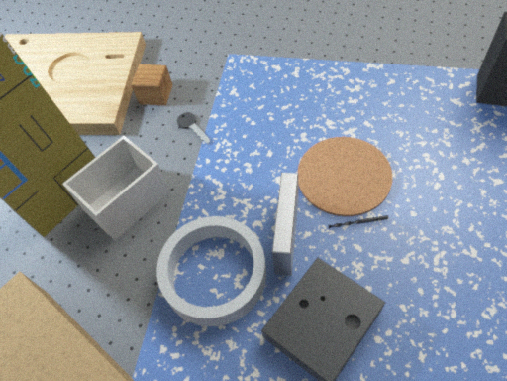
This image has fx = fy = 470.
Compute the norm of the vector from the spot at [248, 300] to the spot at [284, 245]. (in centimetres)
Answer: Roughly 5.5 cm.
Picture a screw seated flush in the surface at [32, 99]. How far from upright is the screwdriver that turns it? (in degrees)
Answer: Roughly 75 deg.
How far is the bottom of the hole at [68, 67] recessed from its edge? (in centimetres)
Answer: Roughly 0.5 cm.
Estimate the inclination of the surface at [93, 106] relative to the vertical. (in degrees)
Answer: Roughly 90 deg.
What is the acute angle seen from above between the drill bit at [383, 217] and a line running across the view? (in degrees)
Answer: Roughly 8 deg.
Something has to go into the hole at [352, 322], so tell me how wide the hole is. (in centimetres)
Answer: Roughly 1.3 cm.
